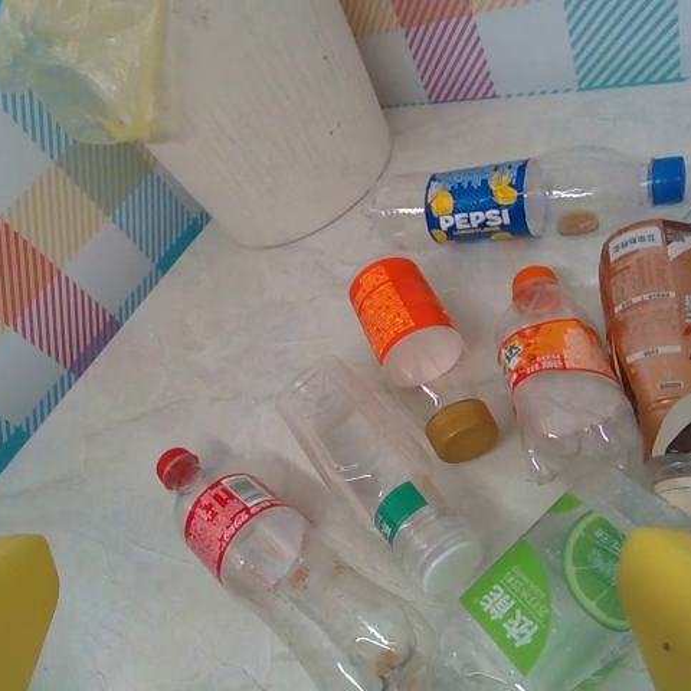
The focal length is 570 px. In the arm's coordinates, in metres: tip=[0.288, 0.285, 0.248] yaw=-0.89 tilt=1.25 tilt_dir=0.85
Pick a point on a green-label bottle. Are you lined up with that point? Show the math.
Green-label bottle: pixel (547, 606)
Going straight down, the gripper lands: below the picture
Gap right in the picture ≈ 0.011 m
Gap up in the picture ≈ 0.044 m
Picture right, in the arm's axes = (cos(yaw), sin(yaw)) = (cos(-0.89), sin(-0.89)) = (0.629, -0.777)
Picture up, in the arm's axes = (-sin(yaw), cos(yaw)) = (0.777, 0.629)
Move = gap right × picture right + gap up × picture up = 0.011 × (0.629, -0.777) + 0.044 × (0.777, 0.629) = (0.041, 0.019) m
Target = tip + move = (0.288, 0.285) + (0.041, 0.019) = (0.329, 0.304) m
Length of the move = √(0.041² + 0.019²) = 0.045 m
Lined up (within 0.02 m)? 0.045 ≥ 0.02, so no
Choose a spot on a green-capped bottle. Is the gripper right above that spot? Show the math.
Green-capped bottle: pixel (376, 475)
Going straight down, the gripper lands: below the picture
Gap right in the picture ≈ -0.068 m
Gap up in the picture ≈ 0.135 m
Picture right, in the arm's axes = (cos(yaw), sin(yaw)) = (cos(-0.89), sin(-0.89)) = (0.629, -0.777)
Picture up, in the arm's axes = (-sin(yaw), cos(yaw)) = (0.777, 0.629)
Move = gap right × picture right + gap up × picture up = -0.068 × (0.629, -0.777) + 0.135 × (0.777, 0.629) = (0.062, 0.138) m
Target = tip + move = (0.288, 0.285) + (0.062, 0.138) = (0.350, 0.423) m
Length of the move = √(0.062² + 0.138²) = 0.151 m
Lined up (within 0.02 m)? 0.151 ≥ 0.02, so no
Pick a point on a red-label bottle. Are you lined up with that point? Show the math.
Red-label bottle: pixel (239, 526)
Going straight down, the gripper lands: below the picture
Gap right in the picture ≈ -0.147 m
Gap up in the picture ≈ 0.111 m
Picture right, in the arm's axes = (cos(yaw), sin(yaw)) = (cos(-0.89), sin(-0.89)) = (0.629, -0.777)
Picture up, in the arm's axes = (-sin(yaw), cos(yaw)) = (0.777, 0.629)
Move = gap right × picture right + gap up × picture up = -0.147 × (0.629, -0.777) + 0.111 × (0.777, 0.629) = (-0.006, 0.184) m
Target = tip + move = (0.288, 0.285) + (-0.006, 0.184) = (0.282, 0.469) m
Length of the move = √((-0.006)² + 0.184²) = 0.184 m
Lined up (within 0.02 m)? 0.184 ≥ 0.02, so no
